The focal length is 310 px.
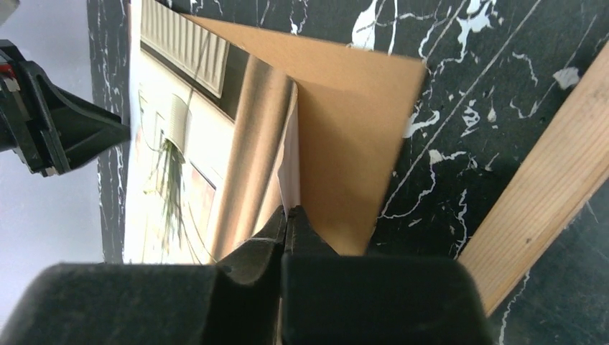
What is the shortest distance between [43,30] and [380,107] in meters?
0.460

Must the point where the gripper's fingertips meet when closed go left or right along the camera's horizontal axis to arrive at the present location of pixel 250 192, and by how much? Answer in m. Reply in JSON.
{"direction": "left", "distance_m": 0.029}

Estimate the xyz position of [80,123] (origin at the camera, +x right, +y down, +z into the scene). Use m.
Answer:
(-0.215, -0.050, 0.294)

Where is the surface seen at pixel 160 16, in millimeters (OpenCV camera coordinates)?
(-117, -130, 251)

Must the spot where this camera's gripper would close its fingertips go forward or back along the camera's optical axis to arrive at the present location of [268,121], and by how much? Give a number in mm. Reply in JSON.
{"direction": "forward", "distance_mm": 41}

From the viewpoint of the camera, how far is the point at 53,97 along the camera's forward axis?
0.262m

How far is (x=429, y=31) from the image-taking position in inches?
4.89

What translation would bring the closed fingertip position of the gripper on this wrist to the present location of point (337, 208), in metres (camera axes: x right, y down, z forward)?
(0.026, 0.000, 0.019)

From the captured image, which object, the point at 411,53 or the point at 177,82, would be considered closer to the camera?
the point at 411,53

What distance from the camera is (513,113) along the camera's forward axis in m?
0.110

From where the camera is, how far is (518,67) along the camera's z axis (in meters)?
0.106

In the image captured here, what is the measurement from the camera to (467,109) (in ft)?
0.391

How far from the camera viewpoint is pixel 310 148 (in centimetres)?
17.3

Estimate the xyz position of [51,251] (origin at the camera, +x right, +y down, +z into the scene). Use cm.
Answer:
(-41.1, 12.2, 49.9)

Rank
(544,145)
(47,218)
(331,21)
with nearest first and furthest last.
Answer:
(544,145)
(331,21)
(47,218)

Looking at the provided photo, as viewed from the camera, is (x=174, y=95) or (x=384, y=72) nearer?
(x=384, y=72)

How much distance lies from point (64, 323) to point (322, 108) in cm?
14.6

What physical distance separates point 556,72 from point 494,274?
7.0 centimetres

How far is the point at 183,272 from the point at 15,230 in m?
0.590

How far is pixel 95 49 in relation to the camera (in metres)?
0.395

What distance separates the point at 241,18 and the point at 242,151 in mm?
85

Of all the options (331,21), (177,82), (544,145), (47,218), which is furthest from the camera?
(47,218)

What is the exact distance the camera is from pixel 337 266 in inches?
1.31

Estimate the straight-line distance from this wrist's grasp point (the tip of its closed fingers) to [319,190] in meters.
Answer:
0.031

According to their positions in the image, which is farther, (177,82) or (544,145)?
(177,82)

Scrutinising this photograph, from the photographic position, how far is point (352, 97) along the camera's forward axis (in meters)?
0.151

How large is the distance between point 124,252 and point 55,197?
144 millimetres
